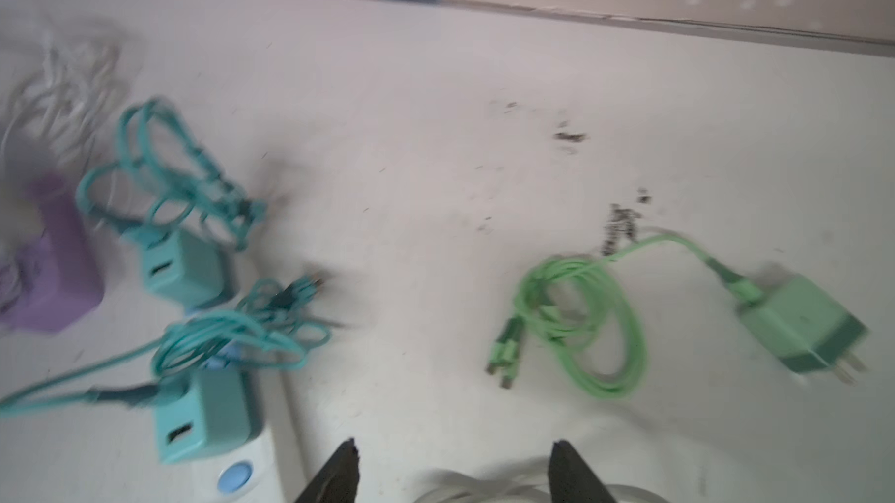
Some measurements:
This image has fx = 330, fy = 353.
Question: How far is the mint green plug at pixel (797, 325) displaced sideways from the gripper fingers? Report lengths in meters. No need to be exact. Use signs: + is right.
Answer: +0.21

Question: Approach-axis distance from fingertips to the mint green plug at pixel (797, 325), please. Report lengths in meters. No need to be exact.
Answer: 0.11

